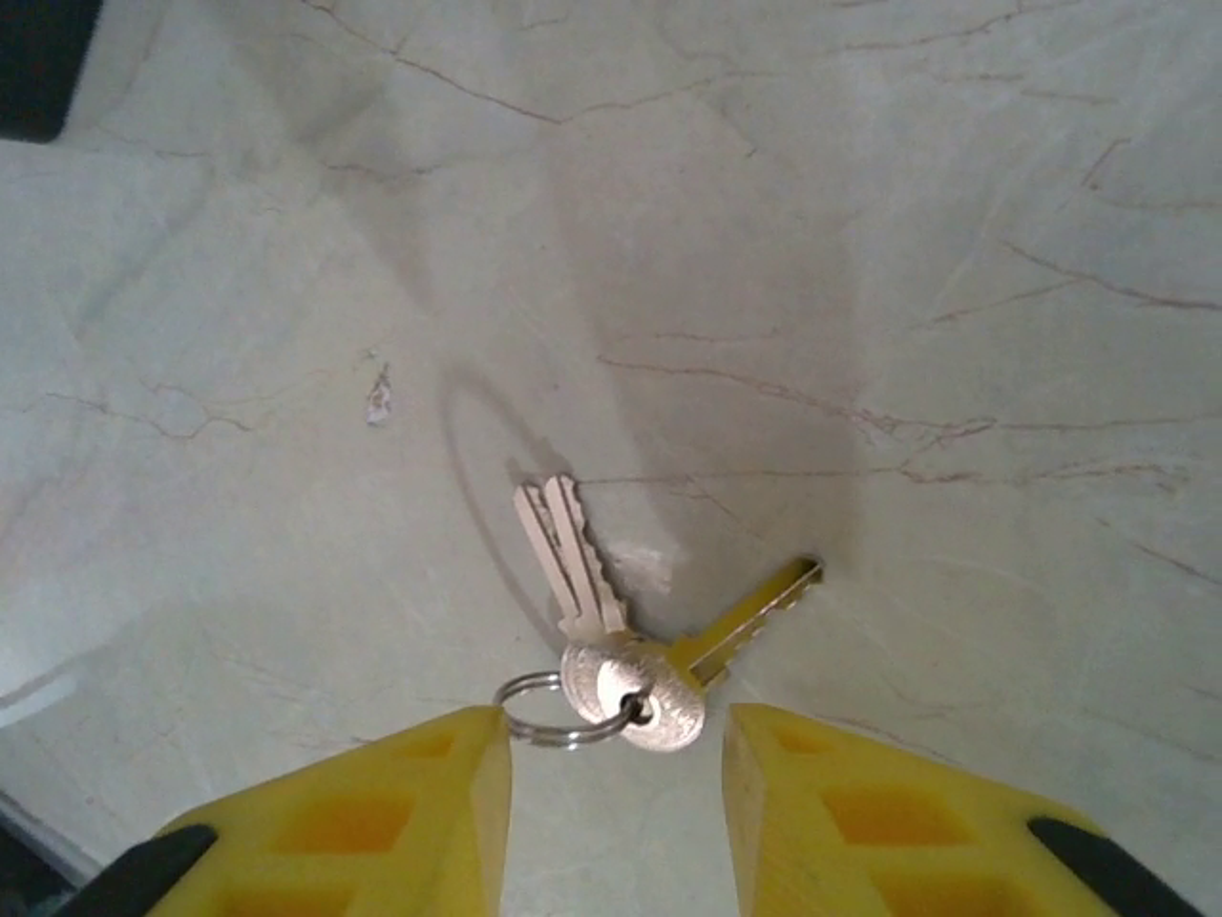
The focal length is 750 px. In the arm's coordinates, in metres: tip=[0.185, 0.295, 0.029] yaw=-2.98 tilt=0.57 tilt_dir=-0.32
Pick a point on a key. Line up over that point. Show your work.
Key: at (569, 554)
Going straight down, the gripper lands at: (645, 711)
Gap right in the picture ≈ -0.017 m
Gap up in the picture ≈ 0.017 m
Picture right, in the arm's axes = (cos(yaw), sin(yaw)) = (cos(-2.98), sin(-2.98)) = (-0.987, -0.161)
Picture up, in the arm's axes = (-sin(yaw), cos(yaw)) = (0.161, -0.987)
Move = gap right × picture right + gap up × picture up = -0.017 × (-0.987, -0.161) + 0.017 × (0.161, -0.987) = (0.020, -0.014) m
Target = tip + move = (0.185, 0.295) + (0.020, -0.014) = (0.205, 0.281) m
Length of the move = √(0.020² + (-0.014)²) = 0.024 m
Already lined up (within 0.02 m)? 0.024 ≥ 0.02, so no
